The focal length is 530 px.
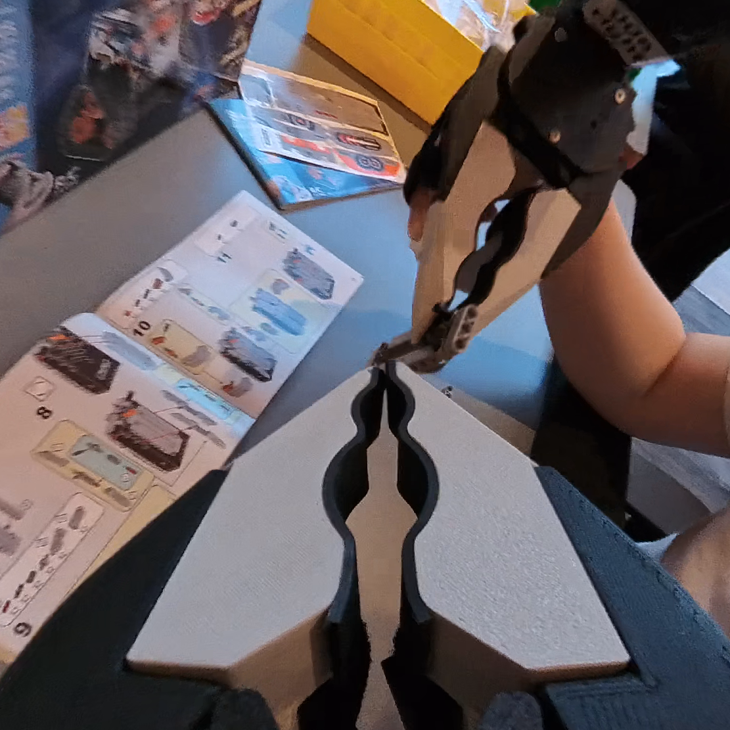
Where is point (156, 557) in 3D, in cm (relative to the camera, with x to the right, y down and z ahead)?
(-3.1, 2.9, 7.8)

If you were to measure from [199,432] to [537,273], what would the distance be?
216 millimetres

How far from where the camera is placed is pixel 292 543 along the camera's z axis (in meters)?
0.08

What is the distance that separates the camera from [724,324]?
2359 mm

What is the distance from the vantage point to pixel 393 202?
566 millimetres

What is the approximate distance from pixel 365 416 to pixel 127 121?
0.39 m

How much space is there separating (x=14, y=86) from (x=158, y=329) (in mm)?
144

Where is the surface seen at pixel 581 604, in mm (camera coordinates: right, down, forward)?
(29, 33, 67)

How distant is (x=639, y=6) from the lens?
0.22 meters

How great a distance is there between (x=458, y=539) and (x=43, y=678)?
0.06 meters

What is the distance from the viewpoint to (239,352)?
15.08 inches

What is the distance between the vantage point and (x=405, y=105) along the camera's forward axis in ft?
2.21

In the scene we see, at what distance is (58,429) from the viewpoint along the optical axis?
0.30 metres

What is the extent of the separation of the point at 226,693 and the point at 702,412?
18.13 inches

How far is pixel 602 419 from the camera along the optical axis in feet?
1.63

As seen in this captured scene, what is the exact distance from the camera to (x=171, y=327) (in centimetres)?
37.2

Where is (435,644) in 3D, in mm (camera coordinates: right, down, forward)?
(9, 37, 66)
